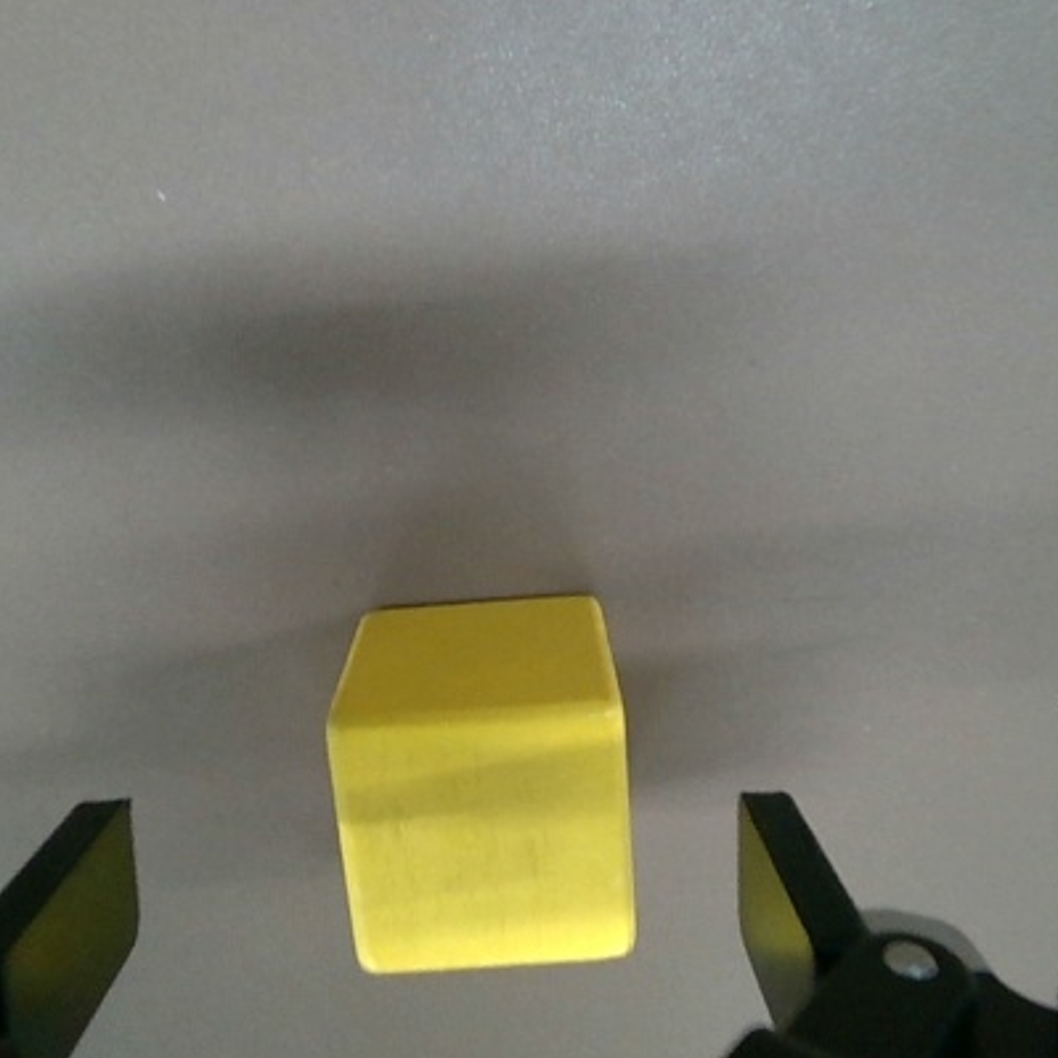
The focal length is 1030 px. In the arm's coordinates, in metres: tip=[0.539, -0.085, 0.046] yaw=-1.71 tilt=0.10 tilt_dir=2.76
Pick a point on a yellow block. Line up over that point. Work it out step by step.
Yellow block: at (478, 749)
Going straight down, the gripper lands at: (441, 787)
Error right in the picture ≈ 0.006 m
Error up in the picture ≈ 0.007 m
Picture right, in the arm's axes = (cos(yaw), sin(yaw)) = (cos(-1.71), sin(-1.71)) = (-0.139, -0.990)
Picture up, in the arm's axes = (-sin(yaw), cos(yaw)) = (0.990, -0.139)
Move = error right × picture right + error up × picture up = 0.006 × (-0.139, -0.990) + 0.007 × (0.990, -0.139) = (0.006, -0.007) m
Target = tip + move = (0.539, -0.085) + (0.006, -0.007) = (0.545, -0.092) m
Distance to move = √(0.006² + (-0.007)²) = 0.009 m
Lined up before the move (within 0.02 m)? 0.009 < 0.02, so yes
